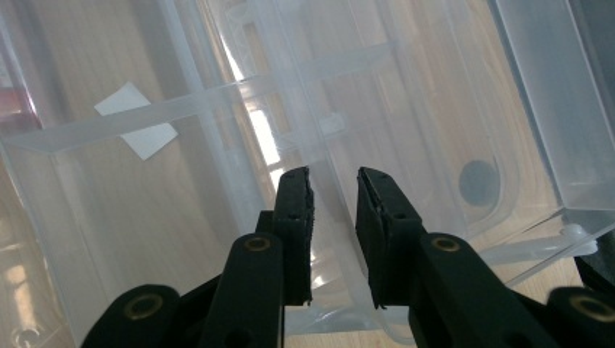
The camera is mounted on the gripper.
is point (60, 208) further away than 10 cm from cam
Reply YES or NO.
Answer:
YES
Measure how far point (60, 208) and point (366, 193) are from each other. Report lengths in cm. Use a full sentence.
Answer:
A straight line from point (60, 208) to point (366, 193) would be 22.5 cm long.
I'd like to know the distance between point (153, 60) and point (163, 126). Report lengths in cm. Use a full sentence.
Answer:
The distance from point (153, 60) to point (163, 126) is 5.2 cm.
From the camera's viewpoint, is point (361, 164) closer in than point (153, 60)? Reply YES or NO.
Answer:
NO
